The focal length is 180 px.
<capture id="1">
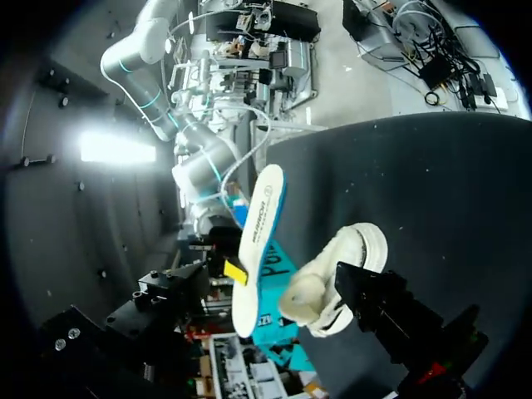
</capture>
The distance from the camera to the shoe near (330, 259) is 25.2cm.
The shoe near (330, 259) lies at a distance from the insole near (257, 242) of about 12.7cm.
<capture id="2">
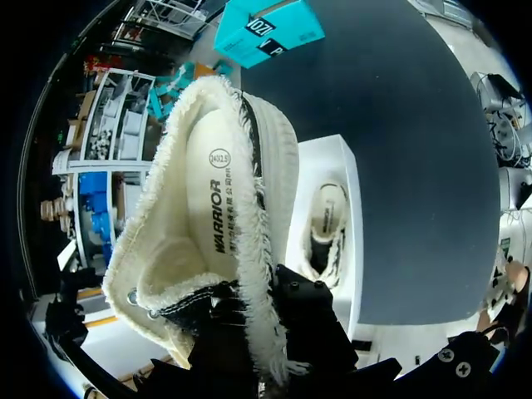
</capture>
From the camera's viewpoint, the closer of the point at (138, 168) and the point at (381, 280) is the point at (381, 280).
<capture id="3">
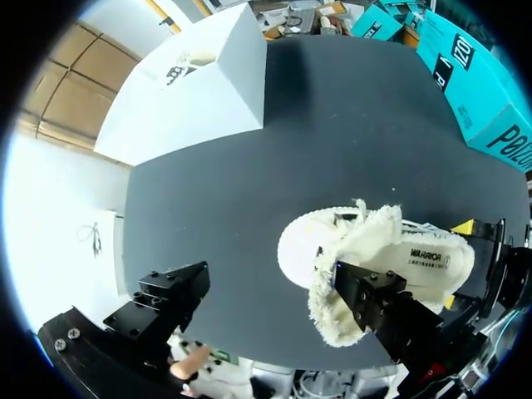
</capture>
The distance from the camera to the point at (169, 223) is 29.0cm.
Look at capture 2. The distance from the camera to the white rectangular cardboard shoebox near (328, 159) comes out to 33.8cm.
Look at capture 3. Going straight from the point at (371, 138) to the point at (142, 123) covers 34.6cm.
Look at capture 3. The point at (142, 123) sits 19.8cm from the camera.
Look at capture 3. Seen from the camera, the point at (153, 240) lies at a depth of 30.1cm.
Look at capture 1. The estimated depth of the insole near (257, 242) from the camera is 19.8cm.
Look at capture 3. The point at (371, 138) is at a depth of 20.8cm.
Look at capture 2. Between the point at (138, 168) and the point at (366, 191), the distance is 202.2cm.
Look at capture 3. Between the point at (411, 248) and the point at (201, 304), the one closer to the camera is the point at (411, 248).
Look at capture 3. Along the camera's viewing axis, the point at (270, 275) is 22.2cm out.
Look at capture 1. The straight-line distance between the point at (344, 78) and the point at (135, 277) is 469.1cm.
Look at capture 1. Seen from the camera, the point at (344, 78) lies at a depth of 107.2cm.
